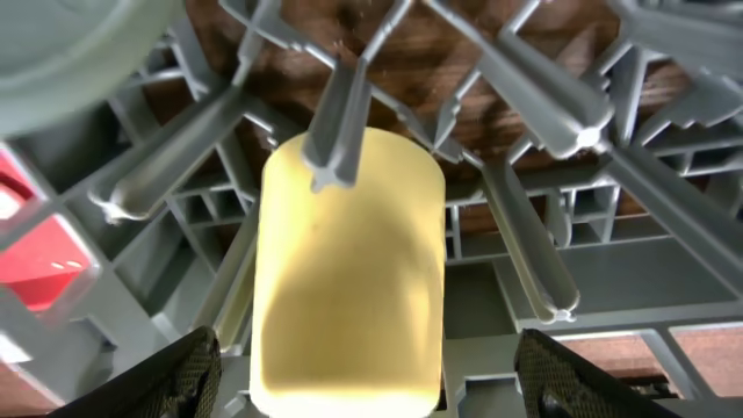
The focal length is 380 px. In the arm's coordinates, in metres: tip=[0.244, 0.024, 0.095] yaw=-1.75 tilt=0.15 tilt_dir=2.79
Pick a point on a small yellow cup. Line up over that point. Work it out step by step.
Small yellow cup: pixel (347, 289)
Going straight down, the gripper lands at: (368, 310)
Offset right in the image ~ -0.007 m
Offset up in the image ~ 0.003 m
Image right, in the arm's axes = (cos(yaw), sin(yaw)) = (cos(-1.75), sin(-1.75)) = (-0.178, -0.984)
Image up, in the arm's axes = (-sin(yaw), cos(yaw)) = (0.984, -0.178)
Move = offset right * image right + offset up * image up = -0.007 * (-0.178, -0.984) + 0.003 * (0.984, -0.178) = (0.004, 0.006) m
Target = tip + move = (0.244, 0.024) + (0.004, 0.006) = (0.248, 0.030) m
Length of the move = sqrt(0.004**2 + 0.006**2) = 0.007 m
Lined up already (within 0.02 m)? 0.007 < 0.02, so yes
